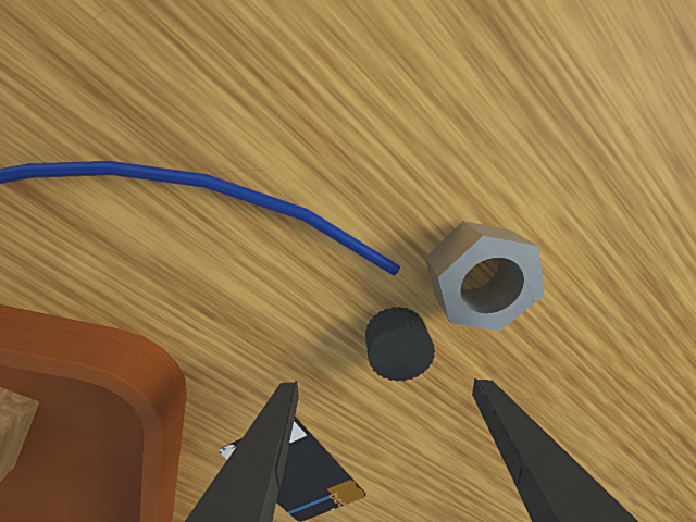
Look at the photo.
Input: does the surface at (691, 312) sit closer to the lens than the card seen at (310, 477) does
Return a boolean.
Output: True
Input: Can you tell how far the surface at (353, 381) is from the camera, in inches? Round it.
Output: Roughly 6 inches.
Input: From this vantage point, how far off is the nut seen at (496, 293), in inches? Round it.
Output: Roughly 5 inches.
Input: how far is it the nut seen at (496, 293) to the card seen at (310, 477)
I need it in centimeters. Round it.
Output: Roughly 16 centimeters.
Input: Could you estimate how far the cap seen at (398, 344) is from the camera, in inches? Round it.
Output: Roughly 5 inches.
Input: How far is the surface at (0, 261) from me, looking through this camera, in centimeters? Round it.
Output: Roughly 13 centimeters.
